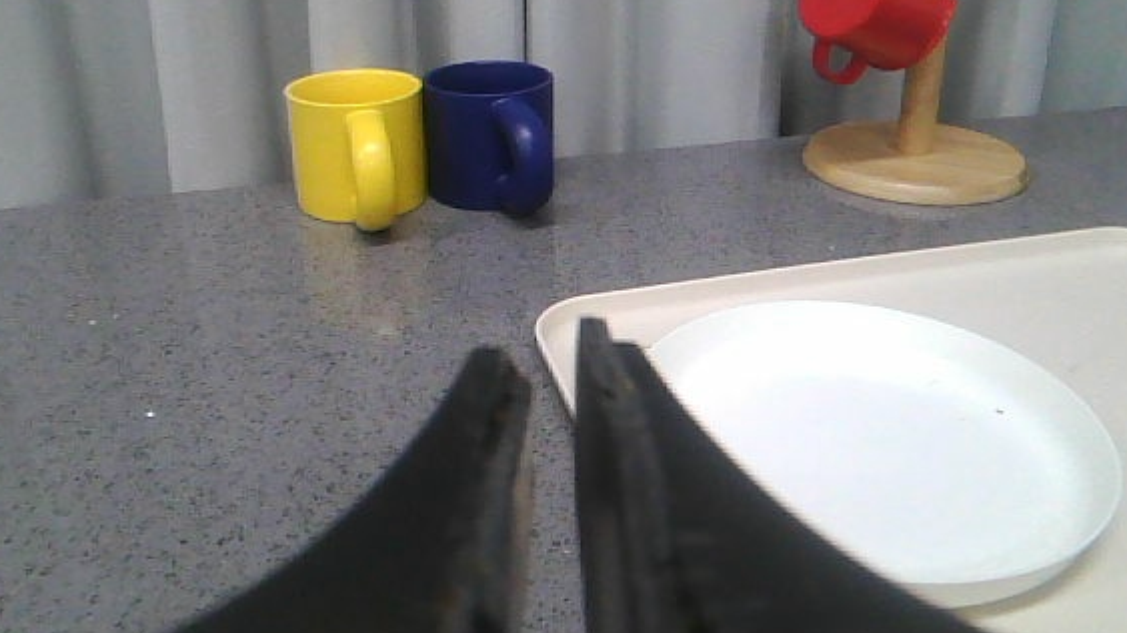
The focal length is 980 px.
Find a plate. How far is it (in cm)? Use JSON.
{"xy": [911, 437], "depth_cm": 41.1}
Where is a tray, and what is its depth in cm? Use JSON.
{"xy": [1089, 303], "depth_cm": 51.4}
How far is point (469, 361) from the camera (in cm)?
11.4
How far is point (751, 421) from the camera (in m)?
0.424
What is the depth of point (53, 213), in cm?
65.6
